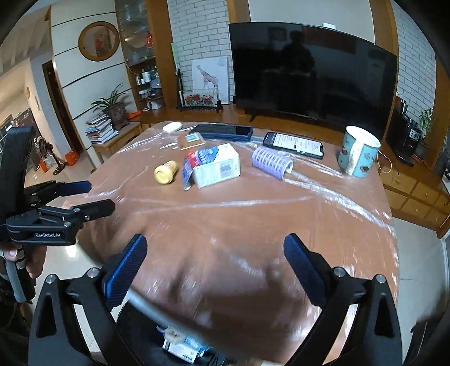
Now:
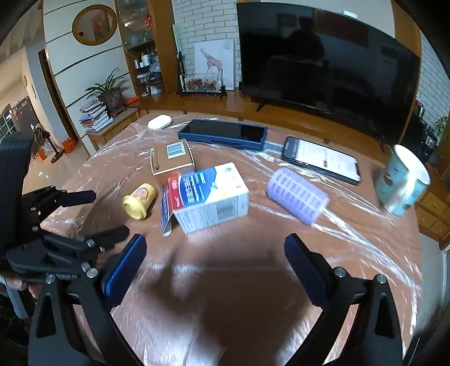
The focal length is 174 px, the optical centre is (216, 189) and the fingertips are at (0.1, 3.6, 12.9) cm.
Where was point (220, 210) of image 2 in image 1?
[222, 169]
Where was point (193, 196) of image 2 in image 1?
[205, 160]
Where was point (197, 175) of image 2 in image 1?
[207, 150]
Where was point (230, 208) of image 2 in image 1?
[228, 168]
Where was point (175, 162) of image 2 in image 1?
[193, 143]
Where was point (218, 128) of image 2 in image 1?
[219, 128]
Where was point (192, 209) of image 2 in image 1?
[205, 166]
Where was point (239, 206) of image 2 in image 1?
[234, 167]
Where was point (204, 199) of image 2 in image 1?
[212, 160]
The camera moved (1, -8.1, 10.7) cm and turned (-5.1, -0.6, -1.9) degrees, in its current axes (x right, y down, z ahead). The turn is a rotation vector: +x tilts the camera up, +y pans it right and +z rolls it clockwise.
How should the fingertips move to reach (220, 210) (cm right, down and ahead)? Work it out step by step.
In image 1: (222, 169)
Lens distortion: small
With the camera's turn undone = (222, 169) rotated by (5.1, 0.6, 1.9) degrees = (225, 153)
Parallax in y = 153 - 210 = -57 px
Pixels from centre = 153 - 189 = -36 px
Depth = (focal length * move down - pixels from centre * move ahead) / parallax = (174 * (-8.1) - (-36) * 10.7) / (-57) = (-1409.4 - (-385.2)) / (-57) = -1024.2 / (-57) = 18.0 cm
Right of the camera = (x - centre x) * depth / focal length = (220 - 216) * 18.0 / 174 = 0.4 cm
Down from the camera = (y - centre y) * depth / focal length = (210 - 189) * 18.0 / 174 = 2.2 cm
From the fingertips = (right, down, depth) - fingertips = (0.4, 2.2, 18.0) - (0.1, 3.6, 12.9) = (0.3, -1.4, 5.1) cm
Would closing now pinch that exact spot? no
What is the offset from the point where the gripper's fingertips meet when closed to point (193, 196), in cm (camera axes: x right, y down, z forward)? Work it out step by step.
In image 1: (205, 160)
Lens distortion: small
With the camera's turn undone = (205, 160) rotated by (5.1, 0.6, 1.9) degrees = (208, 143)
Parallax in y = 143 - 196 = -53 px
Pixels from centre = 143 - 189 = -46 px
Depth = (focal length * move down - pixels from centre * move ahead) / parallax = (174 * (-8.1) - (-46) * 10.7) / (-53) = (-1409.4 - (-492.2)) / (-53) = -917.2 / (-53) = 17.3 cm
Right of the camera = (x - centre x) * depth / focal length = (193 - 216) * 17.3 / 174 = -2.3 cm
Down from the camera = (y - centre y) * depth / focal length = (196 - 189) * 17.3 / 174 = 0.7 cm
From the fingertips = (right, down, depth) - fingertips = (-2.3, 0.7, 17.3) - (0.1, 3.6, 12.9) = (-2.4, -2.9, 4.4) cm
Would closing now pinch that exact spot? no
